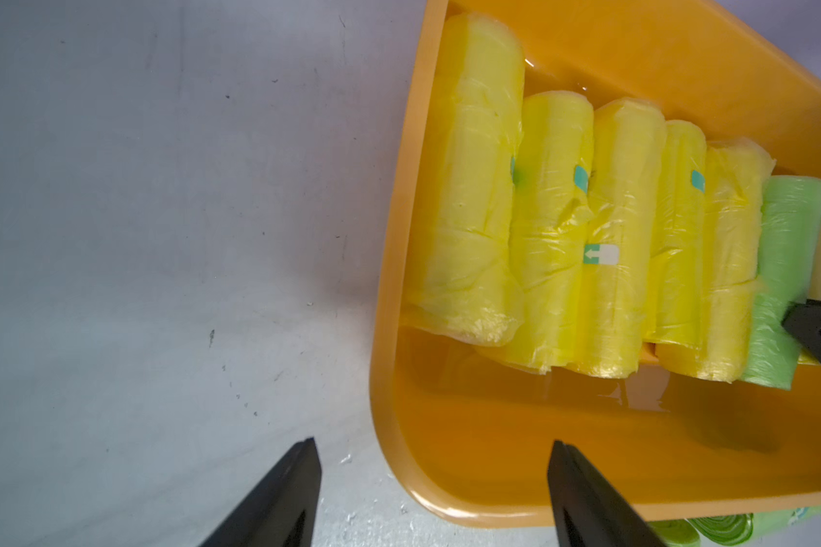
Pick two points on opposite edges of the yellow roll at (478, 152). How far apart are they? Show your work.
Physical size ≈ 13.5 cm
Edge pixels: (458, 339), (493, 20)
Size in pixels = √((493 - 458)² + (339 - 20)²) = 321 px
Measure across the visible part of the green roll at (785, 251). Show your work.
Physical size ≈ 12.8 cm
Edge pixels: (765, 385), (797, 176)
Size in pixels = √((797 - 765)² + (385 - 176)²) = 211 px
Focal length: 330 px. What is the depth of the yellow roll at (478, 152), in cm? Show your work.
Distance = focal length × physical size / size in pixels = 330 × 13.5 / 321 = 13.9 cm
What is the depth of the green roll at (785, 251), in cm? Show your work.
Distance = focal length × physical size / size in pixels = 330 × 12.8 / 211 = 20.0 cm
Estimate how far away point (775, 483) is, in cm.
19.1
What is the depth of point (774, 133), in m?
0.248
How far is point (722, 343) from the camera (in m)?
0.200
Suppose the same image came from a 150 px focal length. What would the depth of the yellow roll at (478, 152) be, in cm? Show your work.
Distance = focal length × physical size / size in pixels = 150 × 13.5 / 321 = 6.3 cm
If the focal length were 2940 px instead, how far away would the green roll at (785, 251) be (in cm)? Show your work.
Distance = focal length × physical size / size in pixels = 2940 × 12.8 / 211 = 178.4 cm
